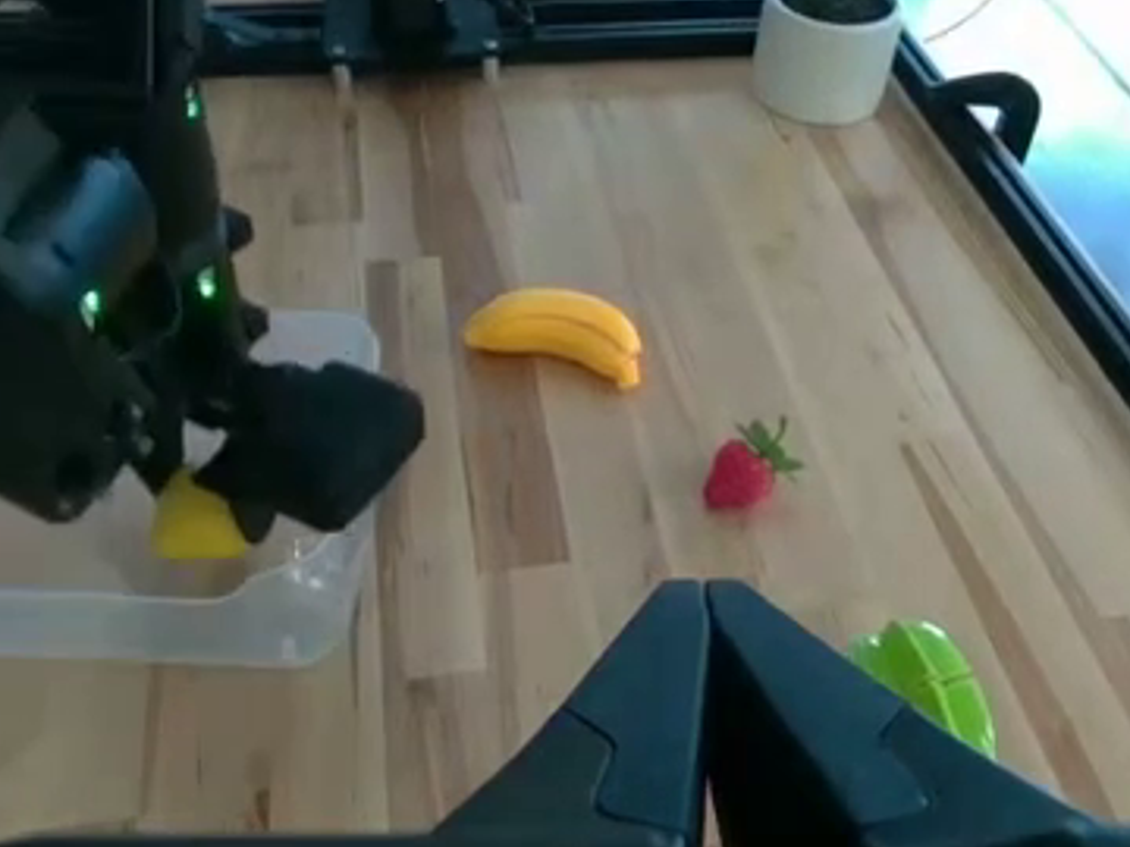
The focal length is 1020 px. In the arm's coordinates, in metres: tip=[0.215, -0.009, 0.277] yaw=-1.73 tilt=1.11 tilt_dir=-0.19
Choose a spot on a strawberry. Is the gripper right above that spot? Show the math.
Strawberry: at (754, 459)
Going straight down, the gripper lands: below the picture
Error right in the picture ≈ 0.073 m
Error up in the picture ≈ 0.266 m
Picture right, in the arm's axes = (cos(yaw), sin(yaw)) = (cos(-1.73), sin(-1.73)) = (-0.159, -0.987)
Picture up, in the arm's axes = (-sin(yaw), cos(yaw)) = (0.987, -0.159)
Move = error right × picture right + error up × picture up = 0.073 × (-0.159, -0.987) + 0.266 × (0.987, -0.159) = (0.251, -0.114) m
Target = tip + move = (0.215, -0.009) + (0.251, -0.114) = (0.466, -0.123) m
Length of the move = √(0.251² + (-0.114)²) = 0.276 m
Lined up (within 0.02 m)? 0.276 ≥ 0.02, so no
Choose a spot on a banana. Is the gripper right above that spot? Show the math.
Banana: at (544, 321)
Going straight down, the gripper lands: below the picture
Error right in the picture ≈ -0.030 m
Error up in the picture ≈ 0.354 m
Picture right, in the arm's axes = (cos(yaw), sin(yaw)) = (cos(-1.73), sin(-1.73)) = (-0.159, -0.987)
Picture up, in the arm's axes = (-sin(yaw), cos(yaw)) = (0.987, -0.159)
Move = error right × picture right + error up × picture up = -0.030 × (-0.159, -0.987) + 0.354 × (0.987, -0.159) = (0.354, -0.027) m
Target = tip + move = (0.215, -0.009) + (0.354, -0.027) = (0.569, -0.036) m
Length of the move = √(0.354² + (-0.027)²) = 0.355 m
Lined up (within 0.02 m)? 0.355 ≥ 0.02, so no
